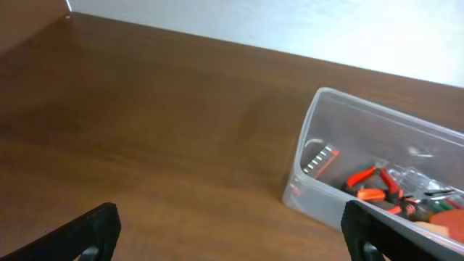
Right now, the container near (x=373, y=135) is 38.6 centimetres from the gripper tips.
